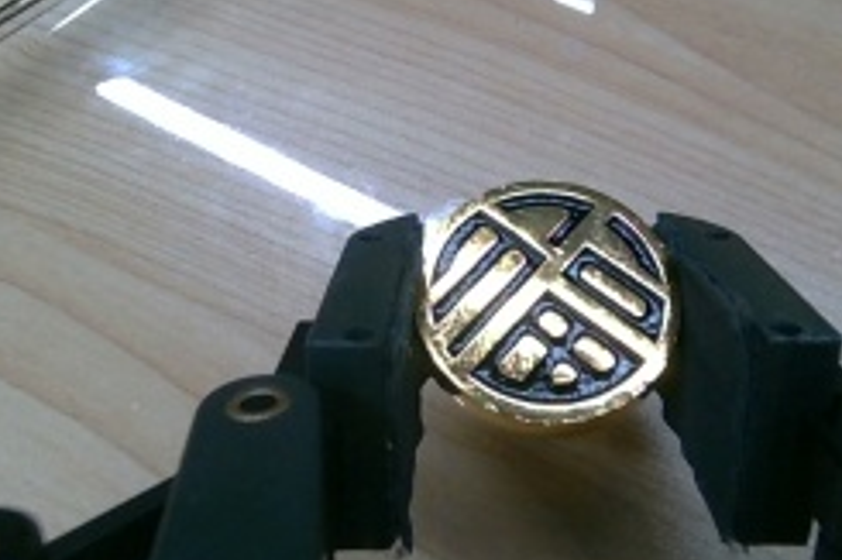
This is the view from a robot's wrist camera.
Grasp planning: width of the gold coin in cm? ~2.9 cm
